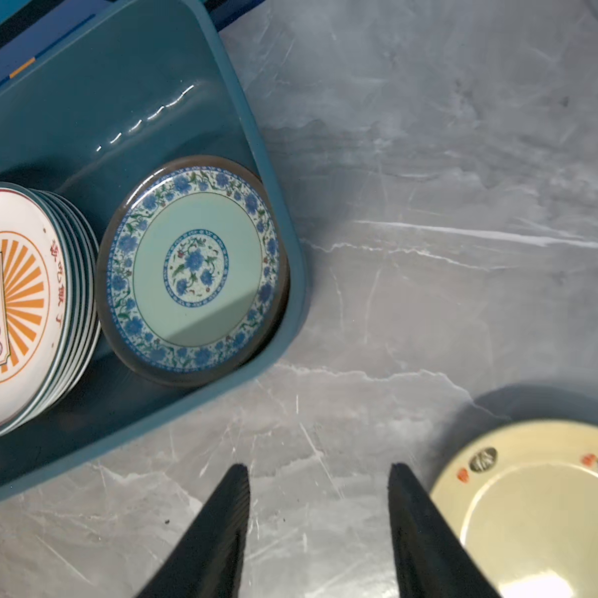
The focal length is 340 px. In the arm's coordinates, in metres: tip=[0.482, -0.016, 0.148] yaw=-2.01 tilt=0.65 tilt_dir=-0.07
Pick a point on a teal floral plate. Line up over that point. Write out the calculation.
Teal floral plate: pixel (191, 264)
Spot straight below the gripper: (367, 396)
Offset right in the picture ≈ -0.124 m
Offset up in the picture ≈ 0.086 m
Picture right, in the arm's axes = (cos(yaw), sin(yaw)) = (cos(-2.01), sin(-2.01)) = (-0.425, -0.905)
Picture up, in the arm's axes = (-sin(yaw), cos(yaw)) = (0.905, -0.425)
Move = offset right × picture right + offset up × picture up = -0.124 × (-0.425, -0.905) + 0.086 × (0.905, -0.425) = (0.131, 0.076) m
New position = tip + move = (0.482, -0.016) + (0.131, 0.076) = (0.613, 0.060) m
Length of the move = √(0.131² + 0.076²) = 0.151 m
Lined up before moving (within 0.02 m)? 0.151 ≥ 0.02, so no
